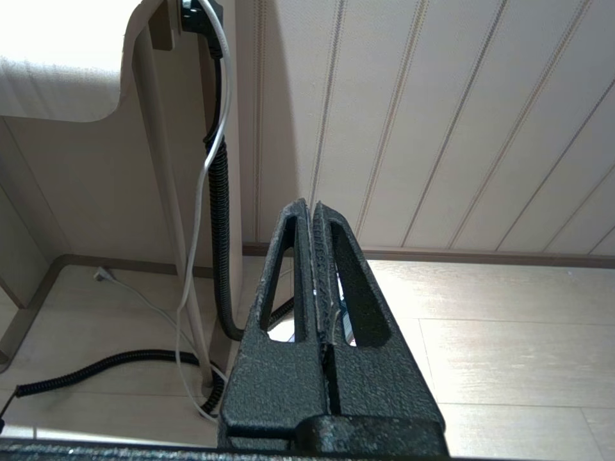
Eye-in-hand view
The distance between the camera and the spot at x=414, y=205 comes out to 0.99 meters.
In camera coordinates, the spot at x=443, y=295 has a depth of 1.06 meters.
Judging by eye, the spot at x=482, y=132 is 0.84 meters from the camera.
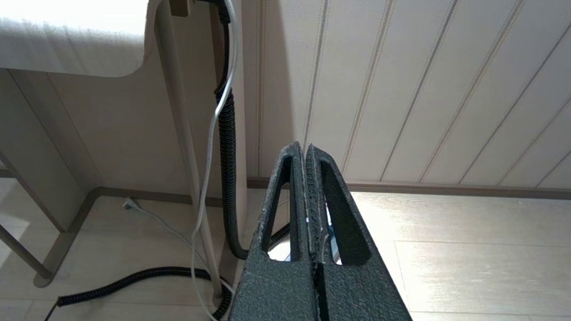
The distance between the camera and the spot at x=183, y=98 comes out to 0.40 meters.
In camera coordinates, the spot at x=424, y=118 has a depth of 0.90 meters.
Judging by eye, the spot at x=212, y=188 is 0.99 meters from the camera.
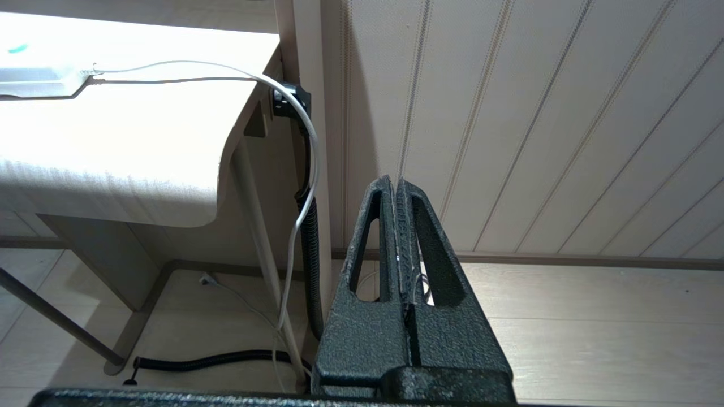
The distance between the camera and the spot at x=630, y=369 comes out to 0.92 meters.
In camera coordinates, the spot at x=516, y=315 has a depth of 0.99 meters.
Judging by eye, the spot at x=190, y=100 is 0.29 meters from the camera.
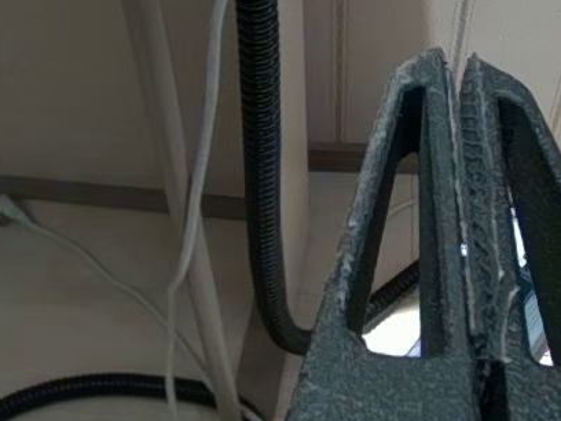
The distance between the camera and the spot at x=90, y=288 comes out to 1.01 meters.
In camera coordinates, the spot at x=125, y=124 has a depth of 0.99 meters.
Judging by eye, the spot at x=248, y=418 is 0.85 meters from the camera.
